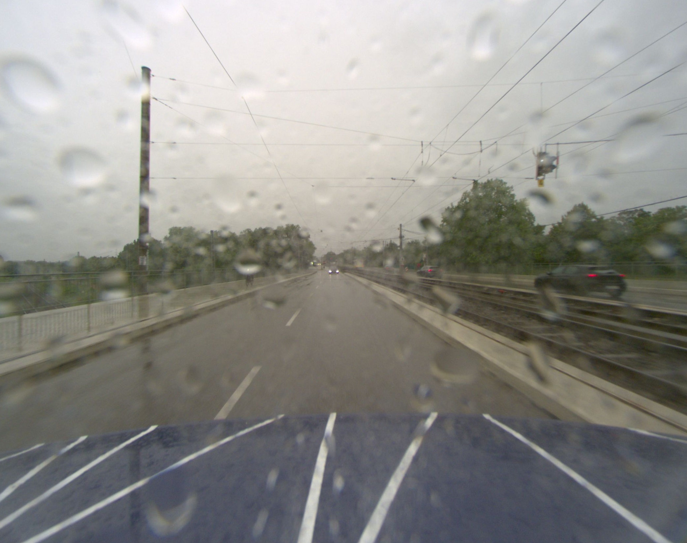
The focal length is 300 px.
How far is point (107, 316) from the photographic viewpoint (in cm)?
906

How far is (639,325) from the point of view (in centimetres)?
785

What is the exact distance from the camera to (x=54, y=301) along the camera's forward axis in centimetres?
946

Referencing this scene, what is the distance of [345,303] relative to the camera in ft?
40.8

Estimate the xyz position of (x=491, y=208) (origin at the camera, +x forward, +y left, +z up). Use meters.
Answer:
(43.53, -21.18, 9.12)

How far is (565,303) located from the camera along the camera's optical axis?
421 inches

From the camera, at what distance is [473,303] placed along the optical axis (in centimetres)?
1098

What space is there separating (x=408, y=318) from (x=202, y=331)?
5540 mm

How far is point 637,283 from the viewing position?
473 inches

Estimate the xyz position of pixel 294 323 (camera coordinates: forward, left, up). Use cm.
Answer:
(829, 138, -145)

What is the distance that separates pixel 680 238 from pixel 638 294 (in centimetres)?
4917

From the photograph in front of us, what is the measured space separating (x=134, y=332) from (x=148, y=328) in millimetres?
368

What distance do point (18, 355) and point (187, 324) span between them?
3.89 m

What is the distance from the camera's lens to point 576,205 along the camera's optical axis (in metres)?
52.7

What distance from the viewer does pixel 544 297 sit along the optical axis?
513 inches

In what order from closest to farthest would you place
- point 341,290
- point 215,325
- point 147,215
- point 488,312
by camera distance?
1. point 215,325
2. point 488,312
3. point 147,215
4. point 341,290

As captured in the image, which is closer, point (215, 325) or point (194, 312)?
point (215, 325)

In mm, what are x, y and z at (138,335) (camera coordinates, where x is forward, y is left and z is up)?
(6758, 4728, -1466)

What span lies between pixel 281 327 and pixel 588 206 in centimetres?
6131

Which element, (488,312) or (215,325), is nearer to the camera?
(215,325)

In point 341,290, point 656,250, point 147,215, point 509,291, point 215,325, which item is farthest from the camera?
point 656,250

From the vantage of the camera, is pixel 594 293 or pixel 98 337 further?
pixel 594 293

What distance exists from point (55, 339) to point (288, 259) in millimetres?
69307
